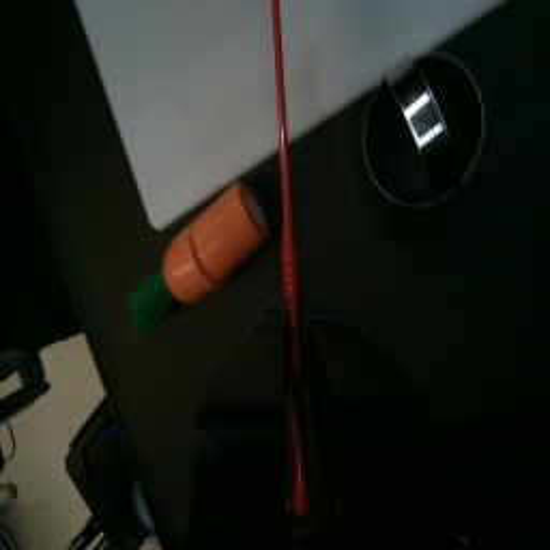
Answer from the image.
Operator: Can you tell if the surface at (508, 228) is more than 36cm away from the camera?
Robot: nope
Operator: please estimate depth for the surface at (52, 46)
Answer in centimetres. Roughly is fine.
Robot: 26
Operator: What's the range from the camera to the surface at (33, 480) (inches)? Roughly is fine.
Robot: 43
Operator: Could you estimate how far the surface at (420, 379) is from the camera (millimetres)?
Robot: 210
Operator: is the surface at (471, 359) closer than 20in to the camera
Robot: yep
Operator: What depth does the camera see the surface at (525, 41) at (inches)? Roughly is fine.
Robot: 7
